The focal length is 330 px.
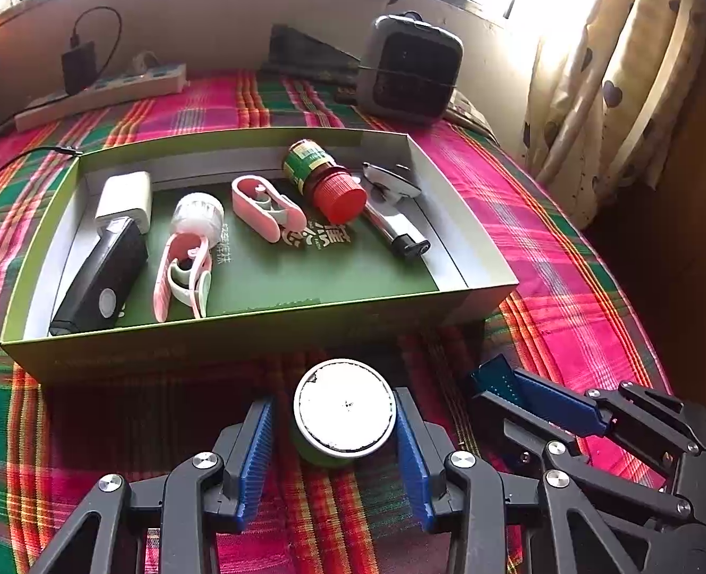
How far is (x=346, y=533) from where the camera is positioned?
0.316ft

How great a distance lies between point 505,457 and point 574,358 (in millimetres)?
114

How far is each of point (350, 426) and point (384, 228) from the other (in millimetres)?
129

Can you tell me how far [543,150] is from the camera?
46.7 cm

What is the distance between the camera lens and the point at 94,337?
8.6cm

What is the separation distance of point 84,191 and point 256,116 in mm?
179

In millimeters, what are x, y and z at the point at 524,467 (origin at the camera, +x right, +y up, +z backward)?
(71, -70, -104)

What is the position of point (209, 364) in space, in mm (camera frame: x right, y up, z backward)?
(-59, -32, -124)

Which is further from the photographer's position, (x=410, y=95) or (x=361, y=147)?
(x=410, y=95)

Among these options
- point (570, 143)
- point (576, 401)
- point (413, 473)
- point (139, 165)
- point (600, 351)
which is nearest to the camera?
point (413, 473)

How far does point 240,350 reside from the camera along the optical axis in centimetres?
12.1

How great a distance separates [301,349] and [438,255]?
112mm

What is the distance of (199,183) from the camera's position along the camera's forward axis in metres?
0.196

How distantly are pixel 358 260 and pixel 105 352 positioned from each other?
136mm

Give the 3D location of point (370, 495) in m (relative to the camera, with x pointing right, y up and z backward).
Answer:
(0.008, -0.080, -0.108)

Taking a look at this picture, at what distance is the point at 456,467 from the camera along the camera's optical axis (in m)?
0.073

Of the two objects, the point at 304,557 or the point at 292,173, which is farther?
the point at 292,173

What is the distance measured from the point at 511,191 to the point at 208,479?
0.362 metres

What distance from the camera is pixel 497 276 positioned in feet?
0.560

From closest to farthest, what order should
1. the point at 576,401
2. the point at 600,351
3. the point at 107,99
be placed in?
the point at 576,401 < the point at 600,351 < the point at 107,99

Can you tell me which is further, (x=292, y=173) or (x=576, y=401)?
(x=292, y=173)

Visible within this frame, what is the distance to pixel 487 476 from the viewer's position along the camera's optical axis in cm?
6.8

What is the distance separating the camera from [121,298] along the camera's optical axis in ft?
0.403
